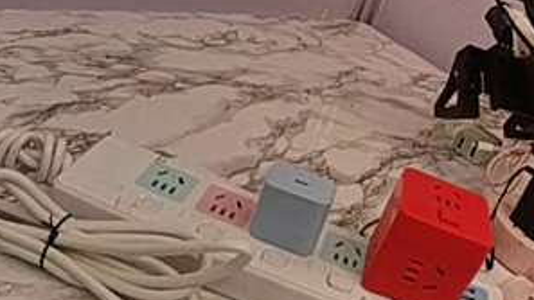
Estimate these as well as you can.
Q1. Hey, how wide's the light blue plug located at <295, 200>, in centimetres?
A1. Just about 4.1 cm.

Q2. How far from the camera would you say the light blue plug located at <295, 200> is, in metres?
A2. That's 0.348 m.

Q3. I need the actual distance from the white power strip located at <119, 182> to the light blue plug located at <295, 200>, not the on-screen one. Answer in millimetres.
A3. Close to 114 mm.

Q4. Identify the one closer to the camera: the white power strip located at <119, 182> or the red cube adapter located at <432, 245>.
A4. The red cube adapter is nearer.

